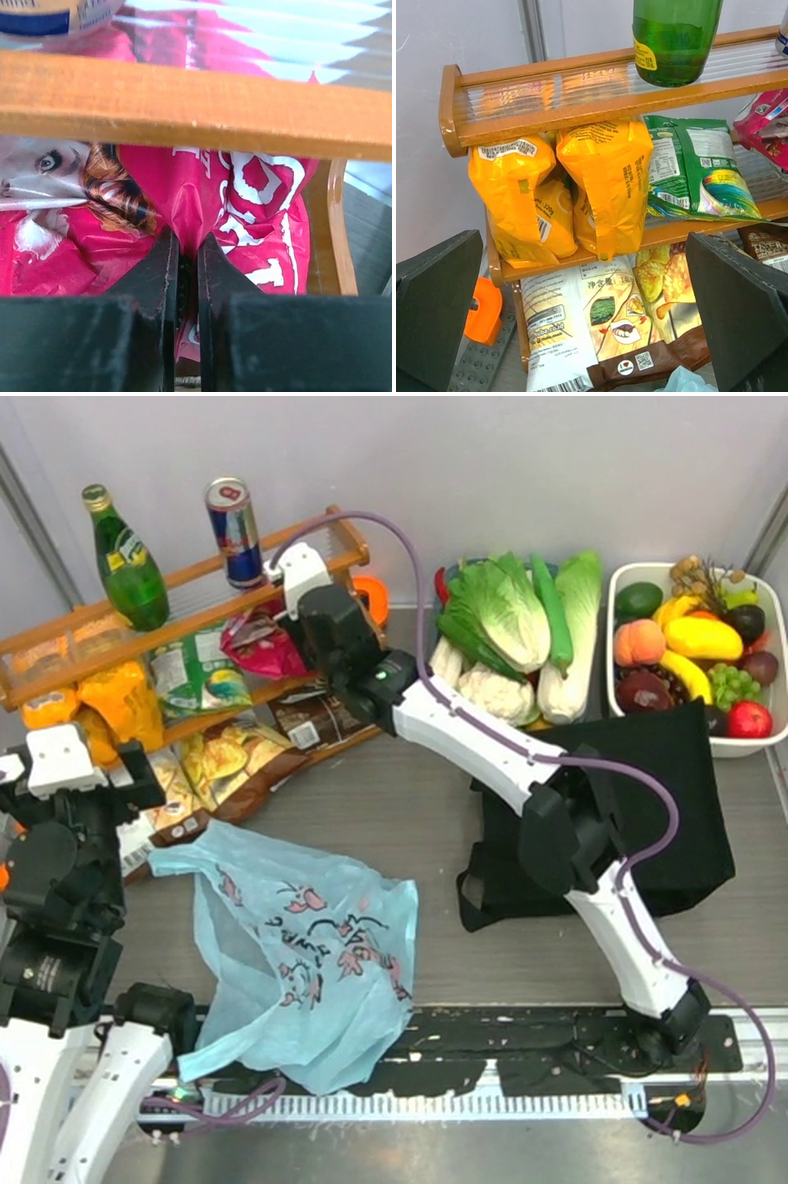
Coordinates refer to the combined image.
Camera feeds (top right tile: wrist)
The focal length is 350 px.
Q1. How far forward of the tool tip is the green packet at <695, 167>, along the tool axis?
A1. About 18.8cm

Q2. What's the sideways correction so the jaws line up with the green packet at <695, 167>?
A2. 11.9cm to the right

